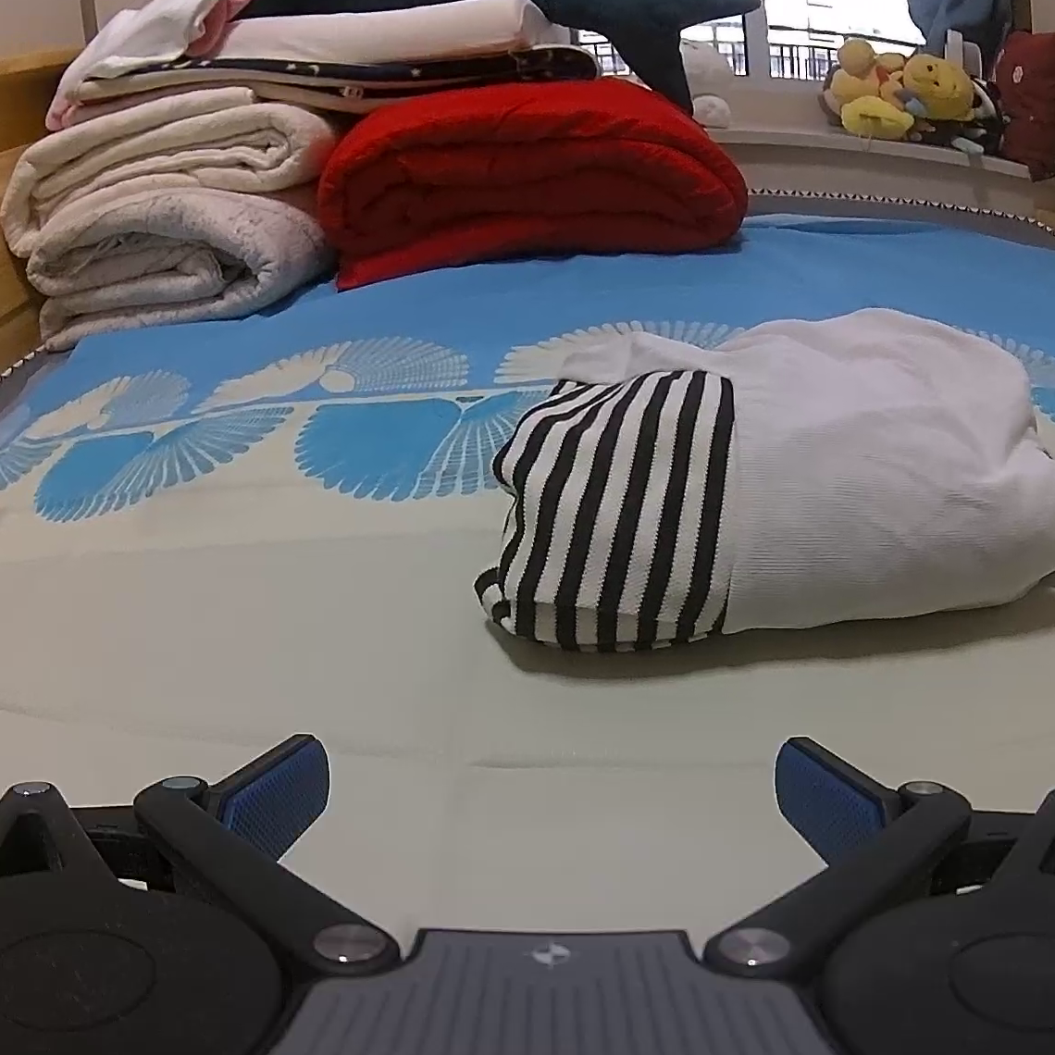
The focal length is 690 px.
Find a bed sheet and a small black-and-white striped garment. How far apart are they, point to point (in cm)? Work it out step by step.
Bed sheet: at (213, 543), depth ≈ 41.0 cm
Small black-and-white striped garment: at (619, 543), depth ≈ 27.4 cm
Gap across the image ≈ 24.9 cm
Depth gap = 41.0 − 27.4 = 13.6 cm
Total distance = √(gap across the image² + depth gap²) = √(24.9² + 13.6²) = 28.4 cm
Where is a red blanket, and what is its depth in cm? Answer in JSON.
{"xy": [567, 167], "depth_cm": 78.0}
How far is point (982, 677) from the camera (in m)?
0.264
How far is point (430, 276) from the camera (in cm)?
86.1
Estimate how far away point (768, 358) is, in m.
0.335
